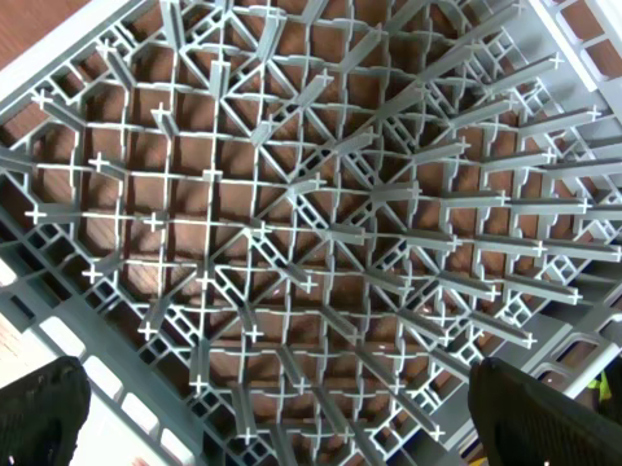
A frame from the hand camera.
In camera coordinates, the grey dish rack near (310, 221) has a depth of 39.0 cm.
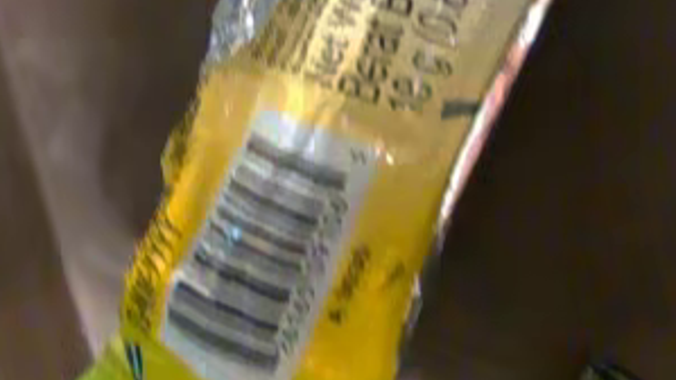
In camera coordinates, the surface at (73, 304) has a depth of 12.8 cm.
